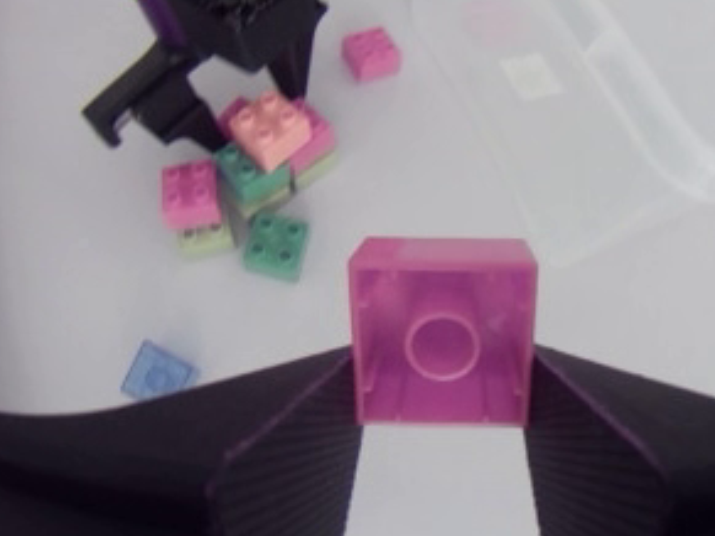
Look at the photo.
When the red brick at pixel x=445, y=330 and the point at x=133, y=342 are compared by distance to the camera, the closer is the red brick at pixel x=445, y=330.
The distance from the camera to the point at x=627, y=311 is 326 mm.
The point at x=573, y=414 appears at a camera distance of 69 mm.
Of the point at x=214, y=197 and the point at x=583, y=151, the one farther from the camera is the point at x=214, y=197.
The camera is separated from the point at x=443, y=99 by 372 mm.
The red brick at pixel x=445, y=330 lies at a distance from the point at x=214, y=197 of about 222 mm.
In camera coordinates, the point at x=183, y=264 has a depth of 324 mm.
